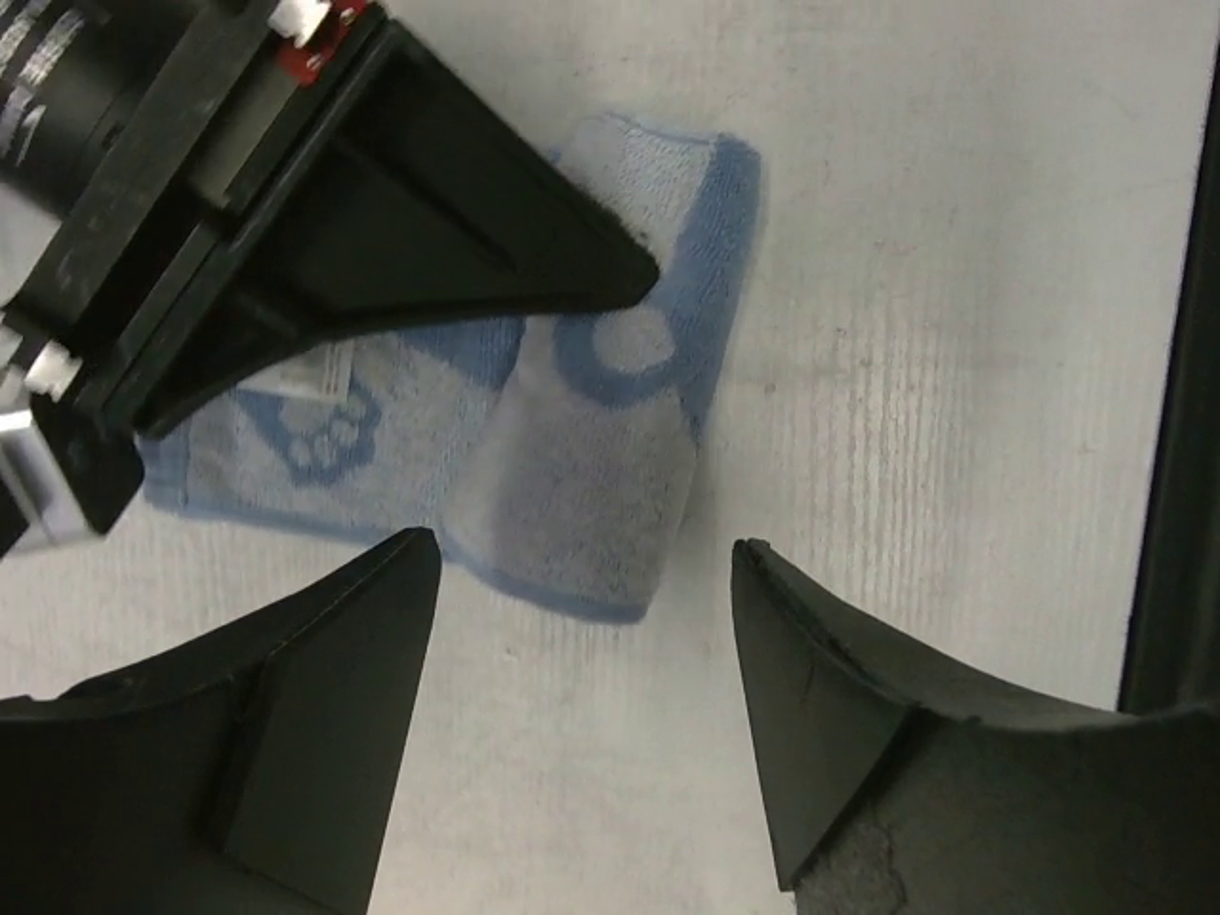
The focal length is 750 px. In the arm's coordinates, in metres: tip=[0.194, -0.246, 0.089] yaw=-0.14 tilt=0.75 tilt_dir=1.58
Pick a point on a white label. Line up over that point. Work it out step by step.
White label: pixel (315, 376)
Spot straight below the gripper: (613, 508)
Gap right in the picture ≈ -0.098 m
Gap up in the picture ≈ 0.032 m
Picture right, in the arm's axes = (cos(yaw), sin(yaw)) = (cos(-0.14), sin(-0.14)) = (0.990, -0.140)
Picture up, in the arm's axes = (-sin(yaw), cos(yaw)) = (0.140, 0.990)
Move = gap right × picture right + gap up × picture up = -0.098 × (0.990, -0.140) + 0.032 × (0.140, 0.990) = (-0.093, 0.045) m
Goal = tip + move = (0.194, -0.246) + (-0.093, 0.045) = (0.101, -0.201) m
Distance to move = √((-0.093)² + 0.045²) = 0.103 m
Lined up to begin with (within 0.02 m)? 0.103 ≥ 0.02, so no
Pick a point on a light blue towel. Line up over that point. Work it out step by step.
Light blue towel: pixel (540, 439)
Spot straight below the gripper: (613, 508)
Gap right in the picture ≈ -0.019 m
Gap up in the picture ≈ 0.016 m
Picture right, in the arm's axes = (cos(yaw), sin(yaw)) = (cos(-0.14), sin(-0.14)) = (0.990, -0.140)
Picture up, in the arm's axes = (-sin(yaw), cos(yaw)) = (0.140, 0.990)
Move = gap right × picture right + gap up × picture up = -0.019 × (0.990, -0.140) + 0.016 × (0.140, 0.990) = (-0.017, 0.018) m
Goal = tip + move = (0.194, -0.246) + (-0.017, 0.018) = (0.177, -0.228) m
Distance to move = √((-0.017)² + 0.018²) = 0.025 m
Lined up to begin with (within 0.02 m)? 0.025 ≥ 0.02, so no
